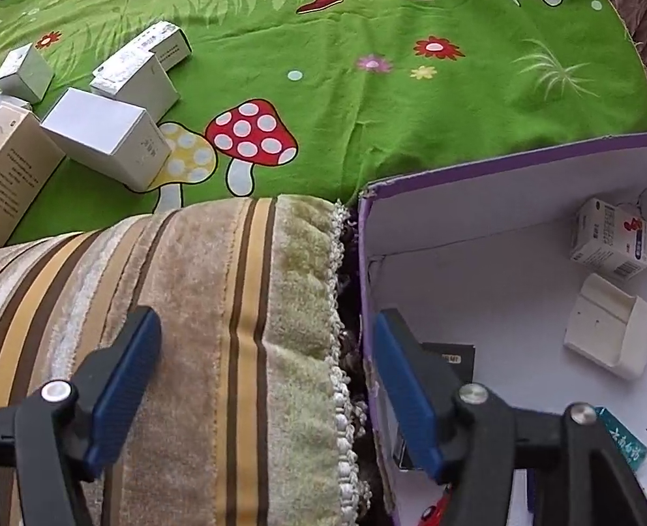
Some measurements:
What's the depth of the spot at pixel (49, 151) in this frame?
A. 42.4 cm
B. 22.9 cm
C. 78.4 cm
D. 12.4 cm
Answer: B. 22.9 cm
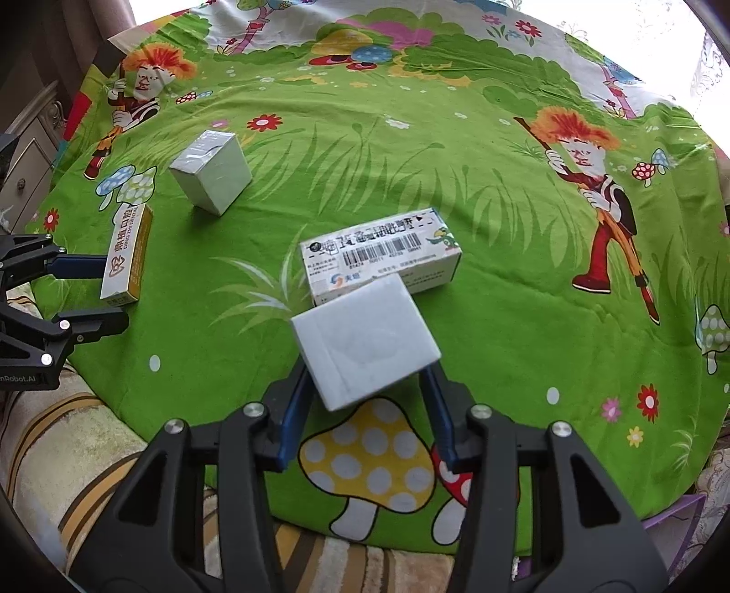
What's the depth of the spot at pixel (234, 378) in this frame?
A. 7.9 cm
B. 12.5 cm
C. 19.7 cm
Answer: B. 12.5 cm
